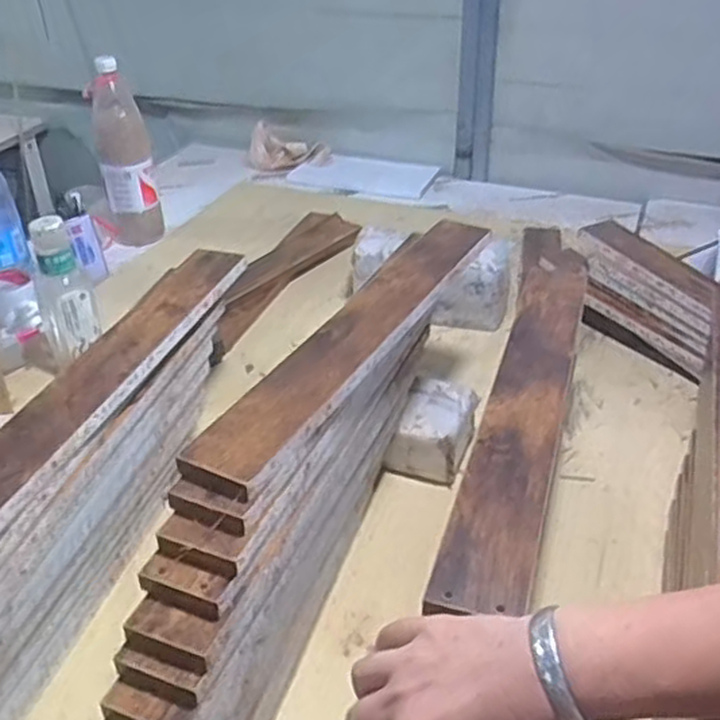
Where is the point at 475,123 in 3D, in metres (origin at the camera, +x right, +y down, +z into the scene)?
(0.246, -0.505, 1.617)

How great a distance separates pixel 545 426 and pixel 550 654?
0.854ft

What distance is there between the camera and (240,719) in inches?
20.74

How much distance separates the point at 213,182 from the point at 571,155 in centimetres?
76.8

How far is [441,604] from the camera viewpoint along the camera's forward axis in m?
0.45

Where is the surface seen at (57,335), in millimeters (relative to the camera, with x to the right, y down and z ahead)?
(-382, -32, 957)

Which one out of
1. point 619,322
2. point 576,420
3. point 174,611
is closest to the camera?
point 174,611

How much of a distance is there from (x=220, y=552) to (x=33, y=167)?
182.9cm

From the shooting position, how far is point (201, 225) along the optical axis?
140.4 cm

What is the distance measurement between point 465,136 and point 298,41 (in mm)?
480

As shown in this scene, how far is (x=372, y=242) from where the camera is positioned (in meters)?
1.12

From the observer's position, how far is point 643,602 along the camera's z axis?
0.36 metres

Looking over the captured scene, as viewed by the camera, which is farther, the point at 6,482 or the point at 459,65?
the point at 459,65

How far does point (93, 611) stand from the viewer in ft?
2.21

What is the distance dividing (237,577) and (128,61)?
1751mm

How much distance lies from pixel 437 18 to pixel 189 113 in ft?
2.42

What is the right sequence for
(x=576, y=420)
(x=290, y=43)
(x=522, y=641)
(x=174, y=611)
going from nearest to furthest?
1. (x=522, y=641)
2. (x=174, y=611)
3. (x=576, y=420)
4. (x=290, y=43)

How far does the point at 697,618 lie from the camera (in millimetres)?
340

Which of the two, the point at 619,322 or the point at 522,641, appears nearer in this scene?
the point at 522,641

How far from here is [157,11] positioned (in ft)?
5.99

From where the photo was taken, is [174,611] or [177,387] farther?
[177,387]

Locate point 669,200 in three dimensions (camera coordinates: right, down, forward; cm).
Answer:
(63.7, -32.9, 156.0)

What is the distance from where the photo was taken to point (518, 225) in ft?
4.60
